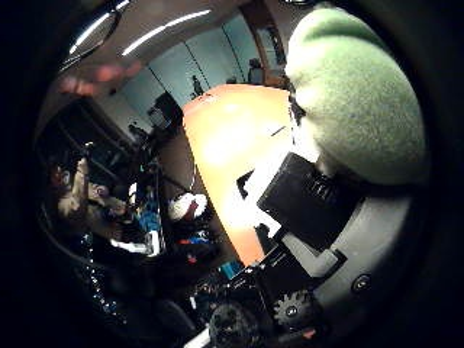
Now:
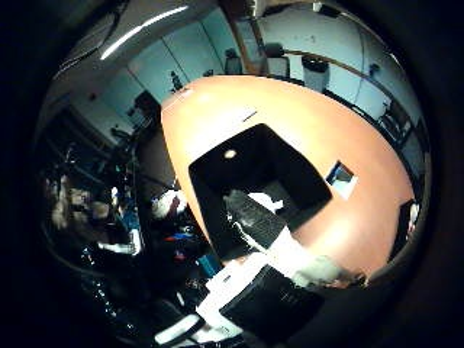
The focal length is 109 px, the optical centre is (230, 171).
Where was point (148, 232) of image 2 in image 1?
[170, 235]
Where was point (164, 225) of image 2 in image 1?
[179, 227]
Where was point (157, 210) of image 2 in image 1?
[173, 212]
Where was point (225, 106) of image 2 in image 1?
[252, 118]
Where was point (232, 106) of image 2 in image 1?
[259, 118]
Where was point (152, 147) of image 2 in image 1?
[170, 148]
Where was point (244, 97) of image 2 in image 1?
[270, 111]
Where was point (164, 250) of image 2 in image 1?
[183, 253]
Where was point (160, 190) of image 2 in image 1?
[175, 191]
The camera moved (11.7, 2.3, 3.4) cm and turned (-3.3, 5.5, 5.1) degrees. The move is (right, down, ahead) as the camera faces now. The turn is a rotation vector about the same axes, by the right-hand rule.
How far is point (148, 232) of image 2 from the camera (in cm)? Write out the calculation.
Same point in image 1: (170, 235)
Lens distortion: too large to triangulate
Depth: about 55.6 cm
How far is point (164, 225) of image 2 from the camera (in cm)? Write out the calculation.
Same point in image 1: (179, 227)
Lens distortion: too large to triangulate
Depth: about 111.0 cm
